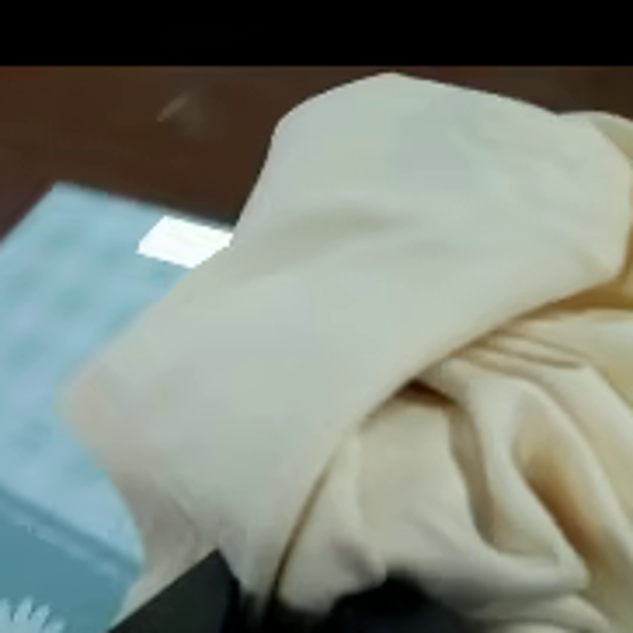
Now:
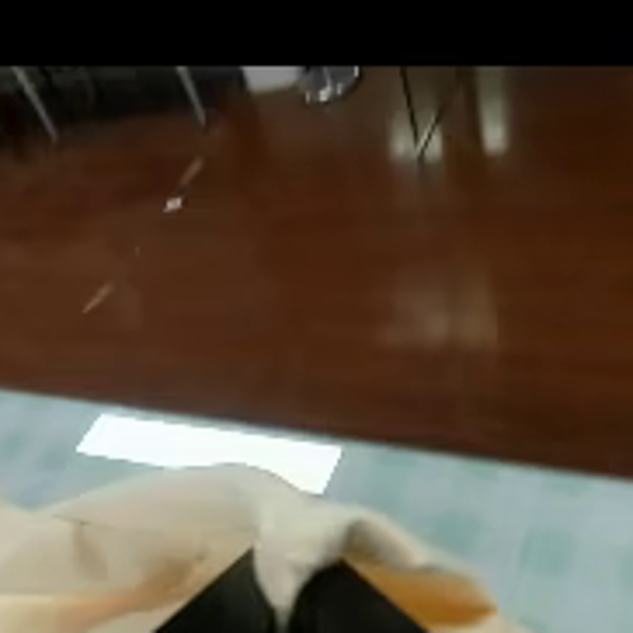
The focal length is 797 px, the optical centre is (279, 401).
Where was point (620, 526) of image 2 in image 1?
out of view
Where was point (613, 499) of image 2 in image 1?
out of view
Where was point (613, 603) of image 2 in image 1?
out of view
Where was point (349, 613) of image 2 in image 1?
on the gripper
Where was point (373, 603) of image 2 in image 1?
on the gripper
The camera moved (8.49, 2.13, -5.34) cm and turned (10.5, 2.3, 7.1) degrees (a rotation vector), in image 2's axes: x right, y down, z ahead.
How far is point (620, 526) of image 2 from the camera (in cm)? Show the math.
Match in image 1: out of view, so can't triangulate
Depth by eye ~ 62.8 cm
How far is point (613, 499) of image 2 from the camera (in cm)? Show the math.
Match in image 1: out of view, so can't triangulate
Depth by eye ~ 64.3 cm
